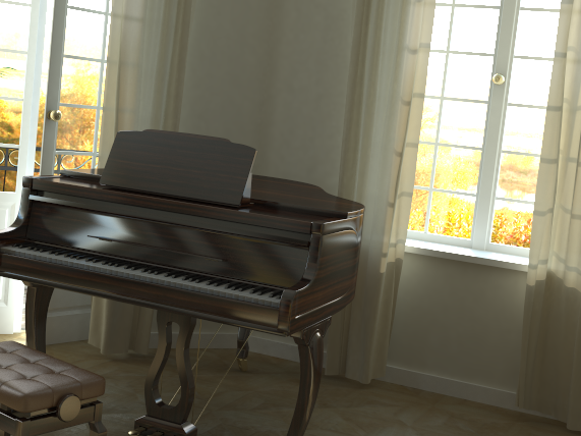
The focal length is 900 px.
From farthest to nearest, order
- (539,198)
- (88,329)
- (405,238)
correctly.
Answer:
(88,329)
(405,238)
(539,198)

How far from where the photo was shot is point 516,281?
5.26m

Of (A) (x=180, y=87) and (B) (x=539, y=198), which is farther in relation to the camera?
(A) (x=180, y=87)

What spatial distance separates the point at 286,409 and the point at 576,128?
2.19m

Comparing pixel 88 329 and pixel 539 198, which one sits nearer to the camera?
pixel 539 198

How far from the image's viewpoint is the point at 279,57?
5749mm

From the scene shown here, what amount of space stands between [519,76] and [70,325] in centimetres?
318

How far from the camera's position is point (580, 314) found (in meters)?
4.92

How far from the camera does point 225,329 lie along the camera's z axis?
5.95m

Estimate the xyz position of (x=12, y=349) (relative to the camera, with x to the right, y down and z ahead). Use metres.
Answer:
(-1.07, 0.51, 3.50)

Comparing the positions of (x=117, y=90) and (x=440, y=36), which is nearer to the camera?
(x=117, y=90)

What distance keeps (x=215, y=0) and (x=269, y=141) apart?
0.95 m

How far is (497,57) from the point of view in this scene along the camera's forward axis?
18.0ft

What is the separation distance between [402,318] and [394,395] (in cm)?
49

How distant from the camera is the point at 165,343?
4.22 meters

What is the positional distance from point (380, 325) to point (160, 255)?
6.25ft

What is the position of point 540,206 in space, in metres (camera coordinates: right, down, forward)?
(1.39, -0.07, 5.01)

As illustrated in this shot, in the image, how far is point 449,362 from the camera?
545 cm

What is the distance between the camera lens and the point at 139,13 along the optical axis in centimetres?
524

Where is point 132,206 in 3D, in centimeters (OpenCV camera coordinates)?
(-70, -5, 401)

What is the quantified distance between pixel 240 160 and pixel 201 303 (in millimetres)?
665

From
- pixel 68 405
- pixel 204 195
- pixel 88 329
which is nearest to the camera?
pixel 68 405

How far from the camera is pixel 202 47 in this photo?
561 cm
